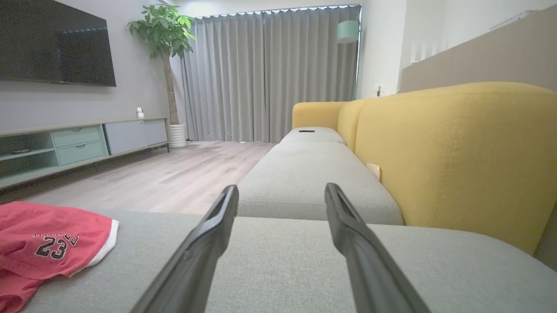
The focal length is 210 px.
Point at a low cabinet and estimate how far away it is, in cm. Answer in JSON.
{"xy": [65, 143], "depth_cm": 173.1}
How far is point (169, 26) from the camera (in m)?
2.807
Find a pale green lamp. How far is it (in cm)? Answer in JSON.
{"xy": [348, 32], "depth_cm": 279.4}
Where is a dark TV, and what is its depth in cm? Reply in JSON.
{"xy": [52, 43], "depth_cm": 176.9}
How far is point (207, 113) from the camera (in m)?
3.922
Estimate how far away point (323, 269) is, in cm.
31.1
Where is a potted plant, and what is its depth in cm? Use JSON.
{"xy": [163, 31], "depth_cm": 282.8}
